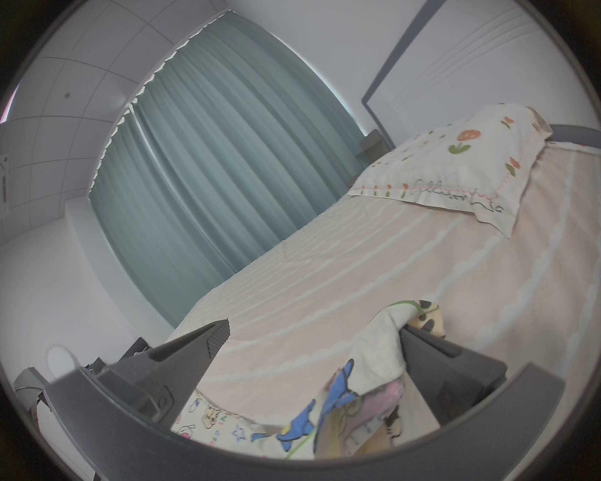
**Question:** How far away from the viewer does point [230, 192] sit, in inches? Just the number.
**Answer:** 50.4

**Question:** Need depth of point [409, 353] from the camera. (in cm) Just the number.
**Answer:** 6.0

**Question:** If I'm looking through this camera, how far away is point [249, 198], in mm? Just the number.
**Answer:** 1292

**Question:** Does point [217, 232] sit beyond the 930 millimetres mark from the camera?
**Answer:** Yes

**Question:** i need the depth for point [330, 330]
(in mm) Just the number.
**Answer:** 204

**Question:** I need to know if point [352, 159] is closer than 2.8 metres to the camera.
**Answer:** Yes

